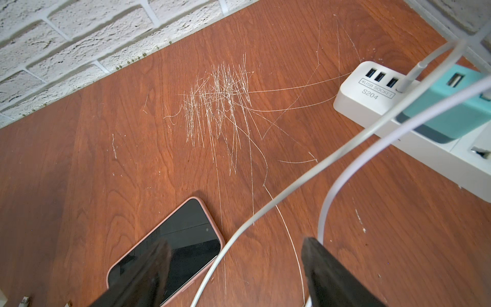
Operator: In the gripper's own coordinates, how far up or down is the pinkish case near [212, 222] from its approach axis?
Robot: down: 7.8 centimetres
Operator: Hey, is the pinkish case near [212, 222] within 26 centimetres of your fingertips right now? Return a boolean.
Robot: true
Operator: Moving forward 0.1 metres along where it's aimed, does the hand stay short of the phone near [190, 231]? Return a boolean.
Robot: false
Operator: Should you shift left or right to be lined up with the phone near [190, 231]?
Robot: left
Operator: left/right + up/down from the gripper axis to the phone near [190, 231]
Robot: left: 5.9 centimetres; down: 9.1 centimetres
